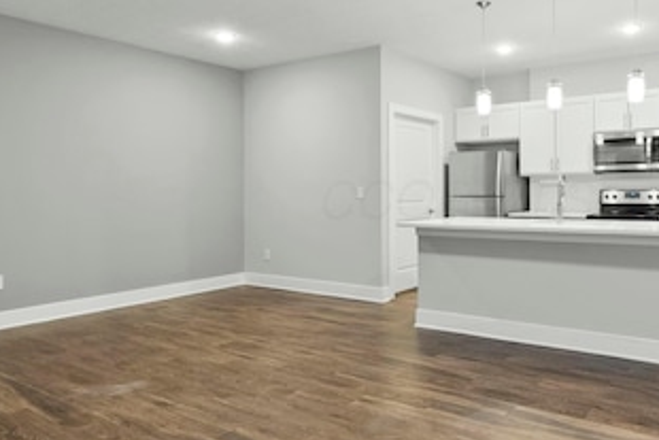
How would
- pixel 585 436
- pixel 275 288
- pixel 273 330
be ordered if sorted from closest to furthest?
pixel 585 436 < pixel 273 330 < pixel 275 288

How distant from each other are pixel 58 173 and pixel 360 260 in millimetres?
2974

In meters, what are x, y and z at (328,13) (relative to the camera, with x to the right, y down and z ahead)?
(0.04, -1.83, 4.81)

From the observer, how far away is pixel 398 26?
16.6ft

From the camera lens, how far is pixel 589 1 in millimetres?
3971

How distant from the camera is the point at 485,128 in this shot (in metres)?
6.43

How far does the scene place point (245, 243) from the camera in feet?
24.1

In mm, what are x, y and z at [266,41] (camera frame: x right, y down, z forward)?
(-570, -1865, 5815)

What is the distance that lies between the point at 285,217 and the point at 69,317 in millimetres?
2312

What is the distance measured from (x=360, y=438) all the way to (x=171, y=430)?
96cm

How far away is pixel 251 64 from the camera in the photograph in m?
6.87

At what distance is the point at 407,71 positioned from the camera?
19.9 feet

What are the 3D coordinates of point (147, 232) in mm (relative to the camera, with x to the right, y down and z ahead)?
(-1824, 120, 6421)

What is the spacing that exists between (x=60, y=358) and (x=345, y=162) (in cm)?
311

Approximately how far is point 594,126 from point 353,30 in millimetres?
2833

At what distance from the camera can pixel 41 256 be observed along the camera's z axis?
18.9ft

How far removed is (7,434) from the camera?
310 cm

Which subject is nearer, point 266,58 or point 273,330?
point 273,330

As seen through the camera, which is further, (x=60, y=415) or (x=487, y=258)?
(x=487, y=258)

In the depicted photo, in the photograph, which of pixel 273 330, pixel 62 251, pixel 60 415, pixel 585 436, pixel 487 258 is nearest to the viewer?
pixel 585 436

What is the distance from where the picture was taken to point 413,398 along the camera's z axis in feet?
9.95

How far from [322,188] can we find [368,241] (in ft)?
2.96
